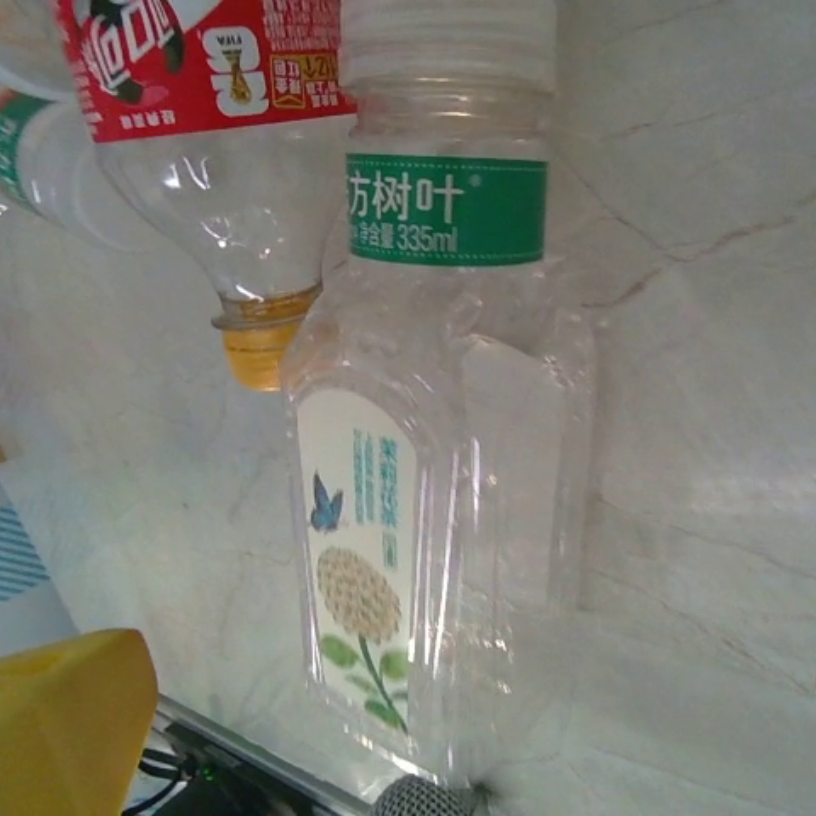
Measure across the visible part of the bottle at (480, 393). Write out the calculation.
Physical span ≈ 7.1 cm
Endpoints: (284, 393), (594, 393)
Span in pixels = 594 − 284 = 310 px
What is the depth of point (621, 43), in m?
0.125
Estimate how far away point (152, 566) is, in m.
0.421
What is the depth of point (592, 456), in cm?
16.7
